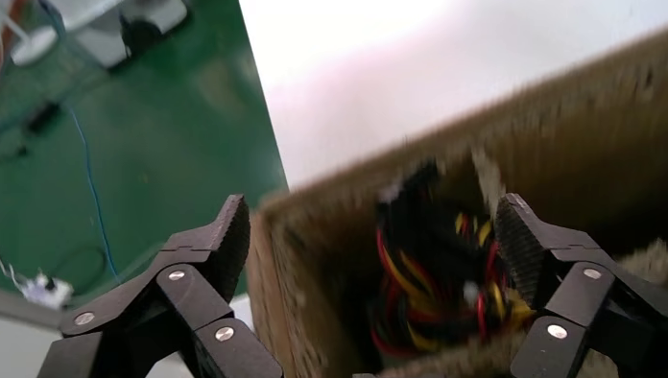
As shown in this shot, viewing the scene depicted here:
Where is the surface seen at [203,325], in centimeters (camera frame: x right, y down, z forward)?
(-2.7, 2.8, 8.7)

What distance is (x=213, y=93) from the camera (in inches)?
71.23

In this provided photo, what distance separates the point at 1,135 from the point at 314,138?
7.995ft

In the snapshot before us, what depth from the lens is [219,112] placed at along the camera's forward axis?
1.73 m

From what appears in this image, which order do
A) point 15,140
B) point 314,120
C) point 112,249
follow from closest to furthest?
1. point 314,120
2. point 112,249
3. point 15,140

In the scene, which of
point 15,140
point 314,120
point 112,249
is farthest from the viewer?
point 15,140

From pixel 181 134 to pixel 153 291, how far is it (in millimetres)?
1748

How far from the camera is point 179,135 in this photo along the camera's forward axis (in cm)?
173.5

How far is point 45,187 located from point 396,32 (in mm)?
1879

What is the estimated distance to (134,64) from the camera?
2157mm

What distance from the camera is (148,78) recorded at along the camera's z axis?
2.05m

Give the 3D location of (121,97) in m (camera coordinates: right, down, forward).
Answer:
(-1.028, -0.444, 2.038)

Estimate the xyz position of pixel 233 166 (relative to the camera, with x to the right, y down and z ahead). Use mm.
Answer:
(-366, -82, 1540)

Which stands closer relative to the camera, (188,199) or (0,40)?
(188,199)

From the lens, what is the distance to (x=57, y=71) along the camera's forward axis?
241.3 cm

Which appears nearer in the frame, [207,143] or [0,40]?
[207,143]

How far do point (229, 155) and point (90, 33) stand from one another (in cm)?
113.6

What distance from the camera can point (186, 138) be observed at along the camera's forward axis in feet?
5.61

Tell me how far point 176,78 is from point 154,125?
0.28 m

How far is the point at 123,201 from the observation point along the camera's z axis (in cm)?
163.8

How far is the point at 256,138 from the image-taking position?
1577mm

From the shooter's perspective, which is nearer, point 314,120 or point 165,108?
point 314,120

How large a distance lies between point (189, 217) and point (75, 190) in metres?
0.66
